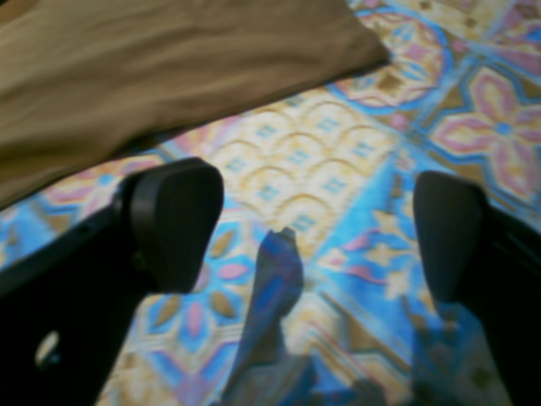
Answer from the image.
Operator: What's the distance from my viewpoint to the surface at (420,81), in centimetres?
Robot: That's 18.4 cm.
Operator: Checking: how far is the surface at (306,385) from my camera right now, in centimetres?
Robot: It's about 14.7 cm away.
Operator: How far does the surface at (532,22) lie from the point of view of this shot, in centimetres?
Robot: The camera is 18.3 cm from the surface at (532,22).
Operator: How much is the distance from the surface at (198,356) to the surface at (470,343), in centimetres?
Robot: Straight line: 13.5 cm.
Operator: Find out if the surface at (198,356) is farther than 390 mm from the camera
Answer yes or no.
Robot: No.
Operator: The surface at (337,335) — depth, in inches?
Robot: Roughly 6.0 in from the viewpoint.
